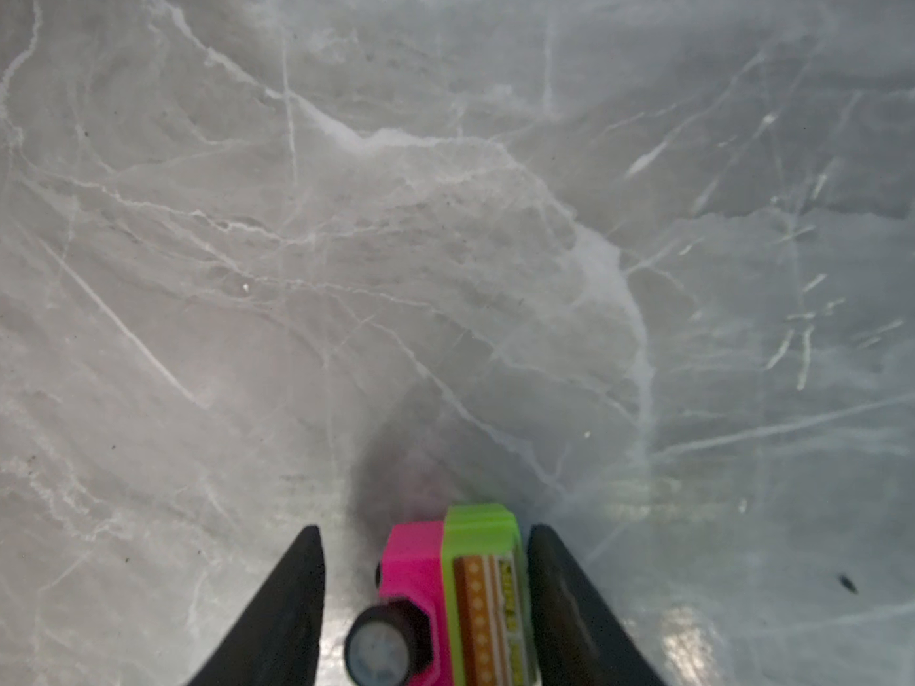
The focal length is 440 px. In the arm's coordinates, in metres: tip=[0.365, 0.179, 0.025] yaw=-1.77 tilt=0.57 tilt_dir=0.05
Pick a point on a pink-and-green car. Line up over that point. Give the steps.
Pink-and-green car: pixel (419, 569)
Spot straight below the gripper: (419, 547)
Gap right in the picture ≈ 0.001 m
Gap up in the picture ≈ 0.000 m
Picture right, in the arm's axes = (cos(yaw), sin(yaw)) = (cos(-1.77), sin(-1.77)) = (-0.198, -0.980)
Picture up, in the arm's axes = (-sin(yaw), cos(yaw)) = (0.980, -0.198)
Move = gap right · picture right + gap up · picture up = 0.001 · (-0.198, -0.980) + 0.000 · (0.980, -0.198) = (0.000, -0.001) m
Goal = tip + move = (0.365, 0.179) + (0.000, -0.001) = (0.365, 0.178) m
Length of the move = √(0.000² + (-0.001)²) = 0.001 m
Lined up to begin with (within 0.02 m)? 0.001 < 0.02, so yes
